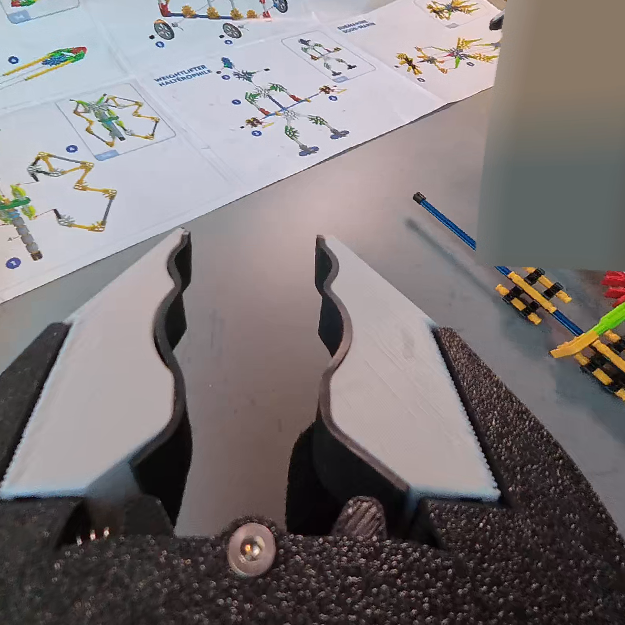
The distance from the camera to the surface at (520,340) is 23 cm.
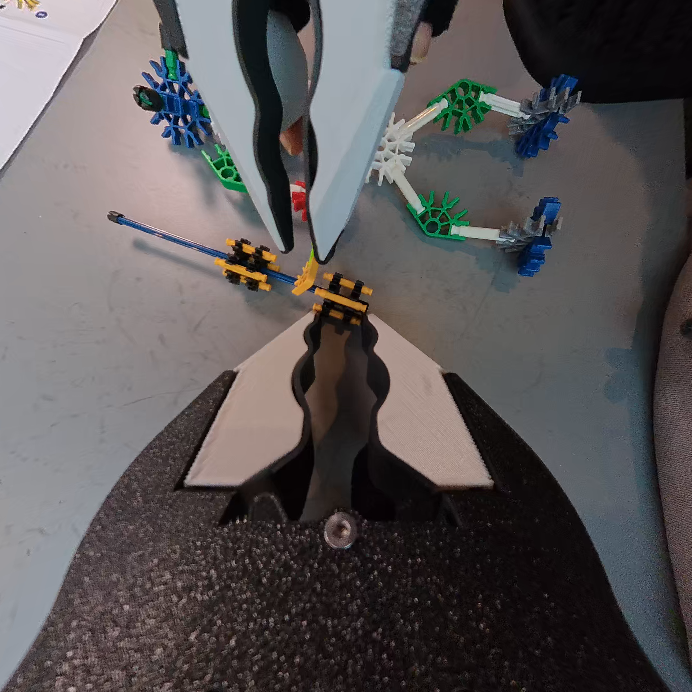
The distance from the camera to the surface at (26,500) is 13 cm.
